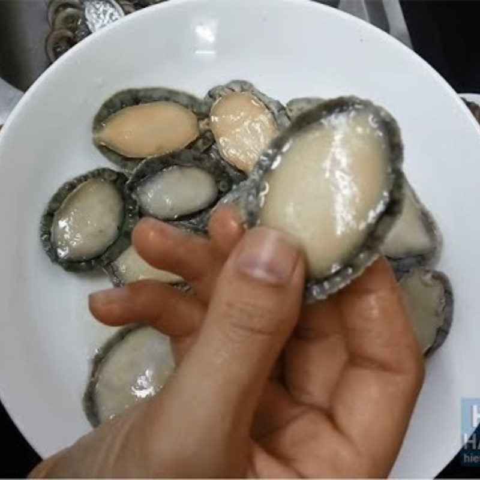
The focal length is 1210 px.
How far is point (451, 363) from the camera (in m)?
0.476
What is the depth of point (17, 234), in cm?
48.4
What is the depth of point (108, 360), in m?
0.484
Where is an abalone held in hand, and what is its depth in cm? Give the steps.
Position in the image: (331, 189)
Edge pixels: (308, 299), (351, 97)
Span in pixels = sqrt((351 - 308)^2 + (299 - 97)^2) = 207 px
Real span: about 6.3 cm
Distance = focal length * real span / span in pixels = 1210 * 6.3 / 207 = 36.8 cm
